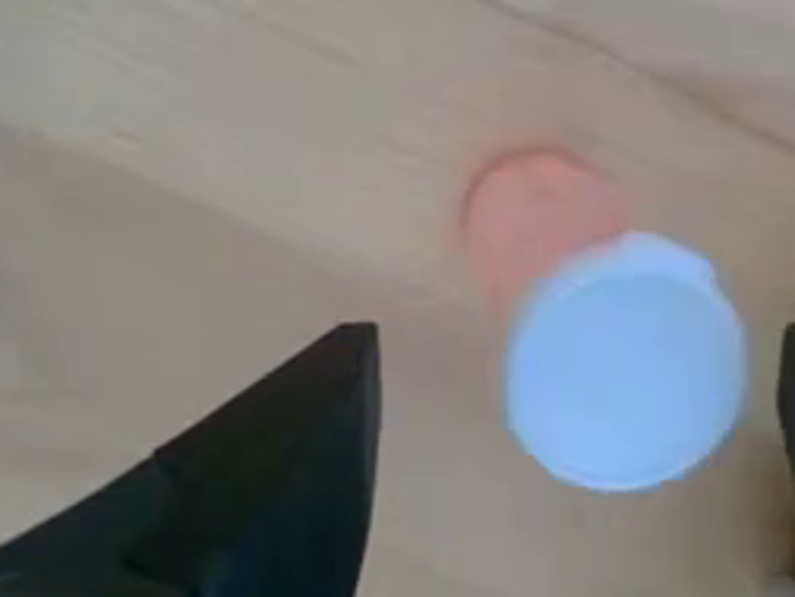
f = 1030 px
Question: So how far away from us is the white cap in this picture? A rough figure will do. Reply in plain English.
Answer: From where the picture was taken, the white cap is about 11 centimeters away.

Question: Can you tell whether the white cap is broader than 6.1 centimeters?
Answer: no

